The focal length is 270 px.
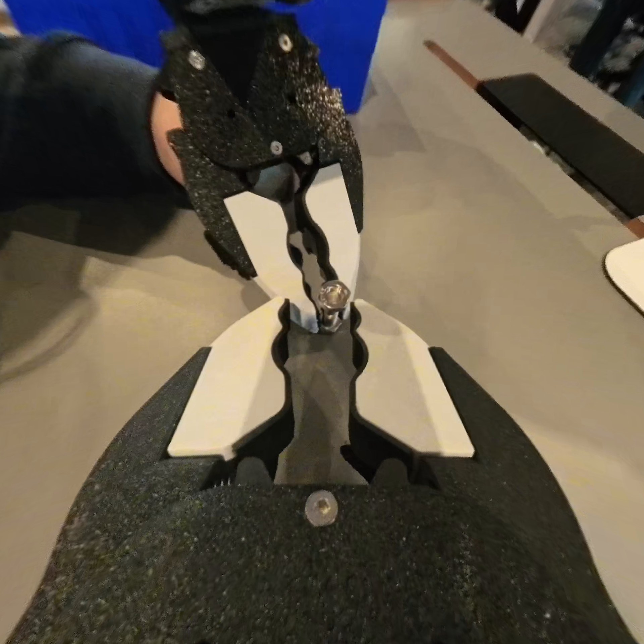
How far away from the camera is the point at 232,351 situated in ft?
0.299

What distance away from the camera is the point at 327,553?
0.141ft

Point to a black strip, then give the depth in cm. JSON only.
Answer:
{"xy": [557, 132], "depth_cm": 30.9}

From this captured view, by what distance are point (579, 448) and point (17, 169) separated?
39.9 cm

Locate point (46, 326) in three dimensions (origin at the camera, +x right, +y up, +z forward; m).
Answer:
(-0.179, -0.003, 0.175)

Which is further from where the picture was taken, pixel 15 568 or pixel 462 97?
pixel 462 97

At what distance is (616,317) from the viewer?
0.663 feet

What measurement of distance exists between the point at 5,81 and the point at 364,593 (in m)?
0.281

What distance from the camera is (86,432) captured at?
14.9cm

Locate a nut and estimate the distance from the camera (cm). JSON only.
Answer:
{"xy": [329, 327], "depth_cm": 17.3}

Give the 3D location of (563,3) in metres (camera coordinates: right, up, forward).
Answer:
(1.442, 1.905, 1.615)

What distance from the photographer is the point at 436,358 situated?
0.088 meters

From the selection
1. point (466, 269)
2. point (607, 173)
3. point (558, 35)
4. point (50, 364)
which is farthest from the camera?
point (558, 35)

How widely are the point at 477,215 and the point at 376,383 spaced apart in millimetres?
235

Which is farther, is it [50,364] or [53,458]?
[50,364]

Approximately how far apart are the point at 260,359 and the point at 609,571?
0.663 ft

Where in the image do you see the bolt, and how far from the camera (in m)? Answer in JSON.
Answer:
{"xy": [332, 298], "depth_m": 0.149}

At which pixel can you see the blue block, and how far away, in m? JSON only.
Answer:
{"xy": [348, 52], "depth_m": 0.248}

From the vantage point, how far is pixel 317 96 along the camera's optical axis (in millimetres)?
132

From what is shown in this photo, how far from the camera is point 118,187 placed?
20.4 centimetres

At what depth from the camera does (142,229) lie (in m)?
0.215
